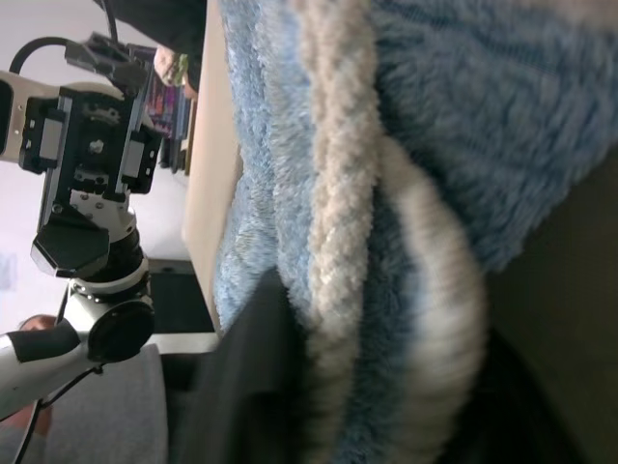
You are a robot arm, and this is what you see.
Query: What's the depth of the cream edging at (338, 193) in this frame?
A: 3.7 centimeters
B: 11.0 centimeters
C: 19.2 centimeters
D: 6.4 centimeters
Result: D: 6.4 centimeters
Query: Give me the depth of the surface at (409, 42).
A: 6.5 centimeters
B: 13.8 centimeters
C: 3.1 centimeters
Result: A: 6.5 centimeters
Query: Say the depth of the surface at (365, 445).
A: 11.4 centimeters
B: 6.7 centimeters
Result: B: 6.7 centimeters
